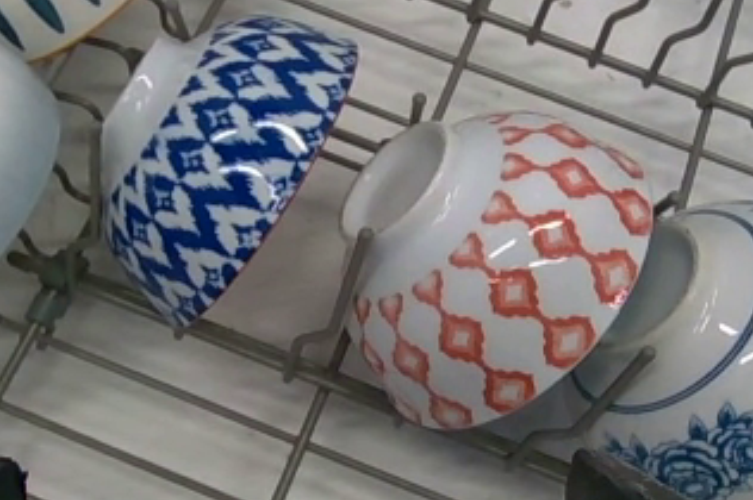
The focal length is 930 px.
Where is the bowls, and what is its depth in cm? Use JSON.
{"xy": [227, 163], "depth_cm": 27.4}
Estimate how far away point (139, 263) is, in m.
0.298
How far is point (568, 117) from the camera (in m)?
0.404
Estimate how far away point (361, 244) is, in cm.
28.3
